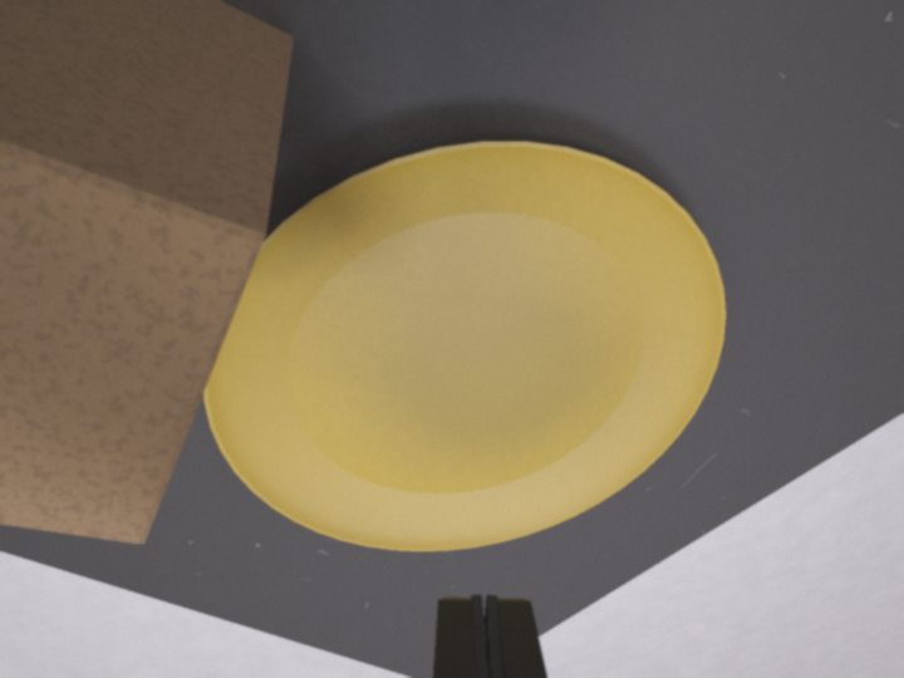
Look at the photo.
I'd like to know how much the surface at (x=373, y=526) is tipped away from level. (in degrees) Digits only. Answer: 24
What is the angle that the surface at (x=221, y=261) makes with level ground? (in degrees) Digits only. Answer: 0
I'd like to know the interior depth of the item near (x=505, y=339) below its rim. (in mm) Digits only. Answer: 9
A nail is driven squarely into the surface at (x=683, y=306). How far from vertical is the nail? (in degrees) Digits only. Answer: 21
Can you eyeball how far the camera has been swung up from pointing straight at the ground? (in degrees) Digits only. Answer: 38
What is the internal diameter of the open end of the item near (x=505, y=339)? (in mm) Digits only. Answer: 154
